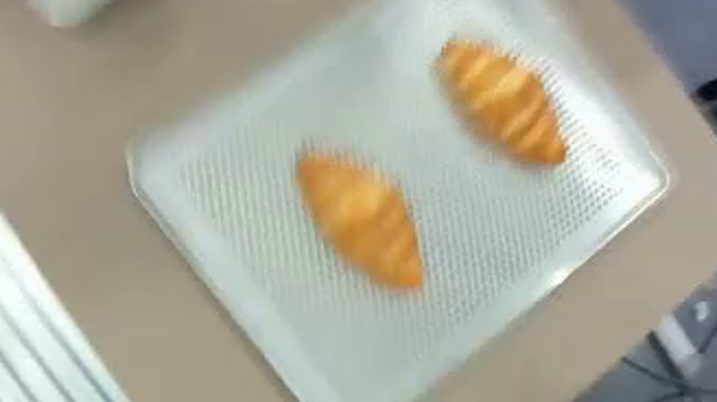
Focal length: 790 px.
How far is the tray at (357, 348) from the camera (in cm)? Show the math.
True size ≈ 30.0 cm
Opposite edges: (303, 46), (513, 317)
Apparent size = √((513 − 303)² + (317 − 46)²) = 343 px
Distance from the camera = focal length × true size / apparent size = 790 × 30.0 / 343 = 69.1 cm
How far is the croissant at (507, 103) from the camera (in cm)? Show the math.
True size ≈ 12.6 cm
Opposite edges: (440, 62), (563, 138)
Apparent size = √((563 − 440)² + (138 − 62)²) = 145 px
Distance from the camera = focal length × true size / apparent size = 790 × 12.6 / 145 = 68.6 cm
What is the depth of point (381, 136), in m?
0.68
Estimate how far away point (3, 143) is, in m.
0.61
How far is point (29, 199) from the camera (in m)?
0.61
